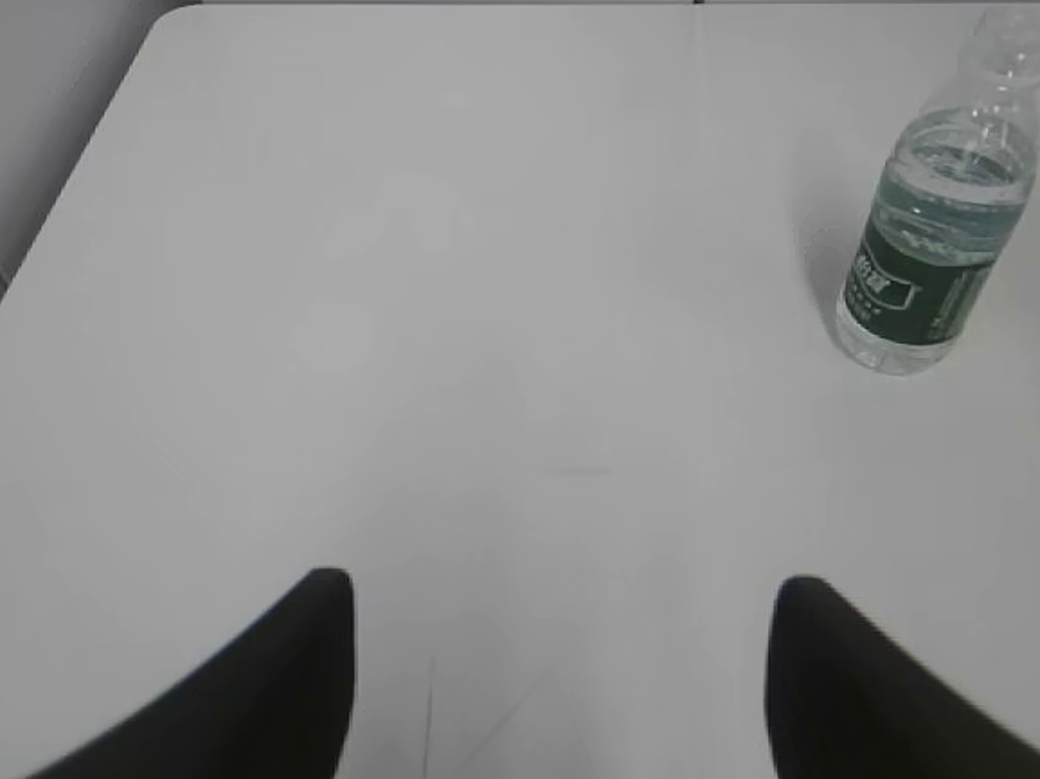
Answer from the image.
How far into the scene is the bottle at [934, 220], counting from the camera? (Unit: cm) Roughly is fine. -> 37 centimeters
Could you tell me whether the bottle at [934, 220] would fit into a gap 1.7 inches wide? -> no
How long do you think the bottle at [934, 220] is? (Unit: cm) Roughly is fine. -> 17 centimeters
